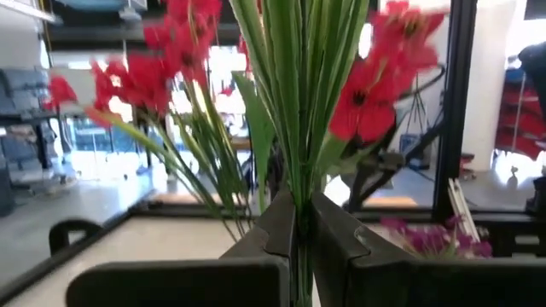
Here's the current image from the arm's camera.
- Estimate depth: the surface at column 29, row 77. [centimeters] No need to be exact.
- It's about 337 centimeters away.
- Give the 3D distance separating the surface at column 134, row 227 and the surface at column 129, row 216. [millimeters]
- It's about 62 millimeters.
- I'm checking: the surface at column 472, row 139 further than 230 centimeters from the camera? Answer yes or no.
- Yes.
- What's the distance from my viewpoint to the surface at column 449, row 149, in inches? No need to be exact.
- 22 inches or so.
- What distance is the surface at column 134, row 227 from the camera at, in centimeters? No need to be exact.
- Looks like 62 centimeters.
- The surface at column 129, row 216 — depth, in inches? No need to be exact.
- Somewhere near 26 inches.
